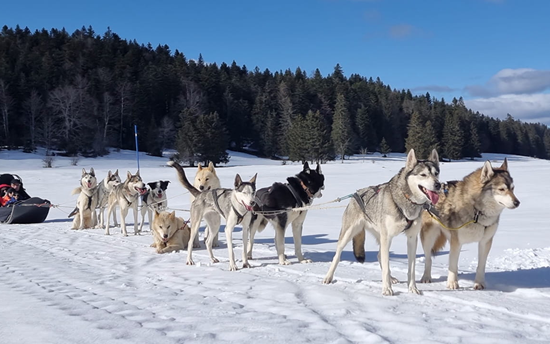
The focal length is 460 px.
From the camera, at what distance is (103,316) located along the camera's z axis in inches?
148

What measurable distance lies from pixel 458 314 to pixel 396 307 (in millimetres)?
513

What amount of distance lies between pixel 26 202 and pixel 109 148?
4430cm

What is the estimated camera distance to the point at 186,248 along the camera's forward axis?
8281 mm

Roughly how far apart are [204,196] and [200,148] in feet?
135

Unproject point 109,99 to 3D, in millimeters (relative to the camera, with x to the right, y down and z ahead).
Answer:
(-21581, -9540, 60048)

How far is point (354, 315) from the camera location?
151 inches

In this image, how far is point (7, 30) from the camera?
78.3m

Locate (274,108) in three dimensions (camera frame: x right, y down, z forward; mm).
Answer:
(-134, -10258, 73798)

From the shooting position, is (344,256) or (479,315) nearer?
(479,315)

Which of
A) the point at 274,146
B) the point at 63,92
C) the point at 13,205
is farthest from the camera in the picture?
the point at 274,146

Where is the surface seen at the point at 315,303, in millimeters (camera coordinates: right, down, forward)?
(379, 1215, 4279)

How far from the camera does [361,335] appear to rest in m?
3.29

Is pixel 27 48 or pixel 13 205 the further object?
pixel 27 48

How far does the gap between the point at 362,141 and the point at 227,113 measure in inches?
877

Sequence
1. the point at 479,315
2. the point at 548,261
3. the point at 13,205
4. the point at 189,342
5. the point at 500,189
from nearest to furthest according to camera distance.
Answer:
the point at 189,342
the point at 479,315
the point at 500,189
the point at 548,261
the point at 13,205

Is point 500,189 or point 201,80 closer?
point 500,189

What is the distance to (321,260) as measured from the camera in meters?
6.96

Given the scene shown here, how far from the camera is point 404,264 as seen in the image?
645 centimetres

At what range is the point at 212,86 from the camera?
239ft

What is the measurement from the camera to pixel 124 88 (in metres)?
62.5

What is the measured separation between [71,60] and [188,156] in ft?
108

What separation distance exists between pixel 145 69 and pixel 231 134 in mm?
16330
